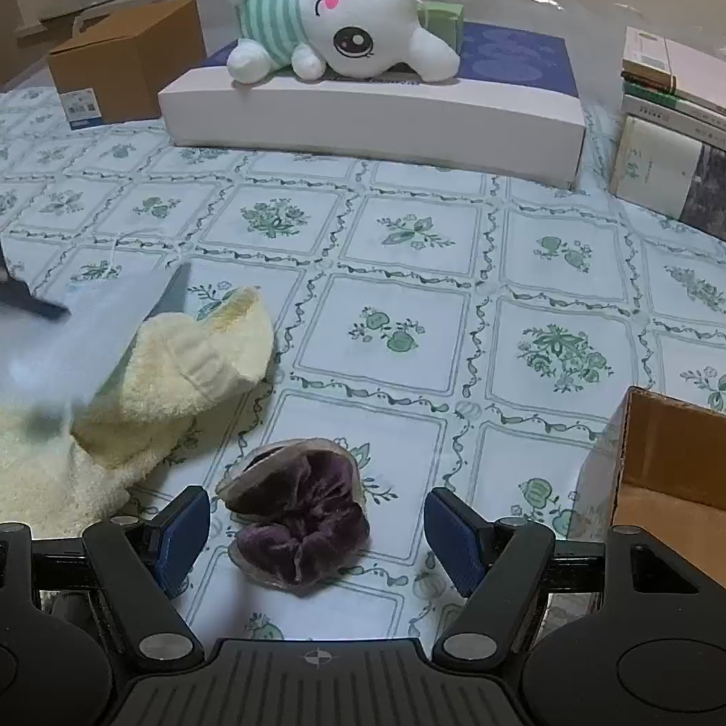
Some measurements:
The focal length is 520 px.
Given the towel and the floral tablecloth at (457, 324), return the one farther from the camera.
Answer: floral tablecloth
Which is the more faraway one, the small closed carton or the crumpled purple velvet scrunchie?
Answer: small closed carton
What's the distance from my viewpoint to the white plush bunny in centimetres?
Answer: 32.0
How far from the camera would you say the flat white box is in centimetres?
Answer: 36.3
how wide would u say the crumpled purple velvet scrunchie is
Measure in centimetres.
Answer: 5.2
